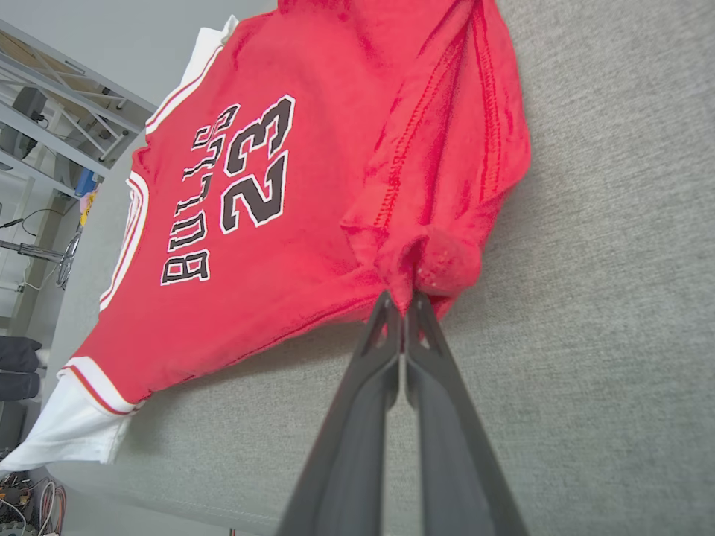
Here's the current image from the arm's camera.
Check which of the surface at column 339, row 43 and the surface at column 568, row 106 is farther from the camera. the surface at column 339, row 43
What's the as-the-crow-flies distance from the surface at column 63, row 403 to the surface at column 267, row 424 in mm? around 173 millimeters
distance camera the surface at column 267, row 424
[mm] around 217 millimeters
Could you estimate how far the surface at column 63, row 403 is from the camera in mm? around 278 millimeters
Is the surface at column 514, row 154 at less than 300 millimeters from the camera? yes
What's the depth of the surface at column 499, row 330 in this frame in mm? around 138 millimeters
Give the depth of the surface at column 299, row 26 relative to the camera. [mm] around 272 millimeters
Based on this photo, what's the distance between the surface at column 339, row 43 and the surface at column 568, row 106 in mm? around 154 millimeters
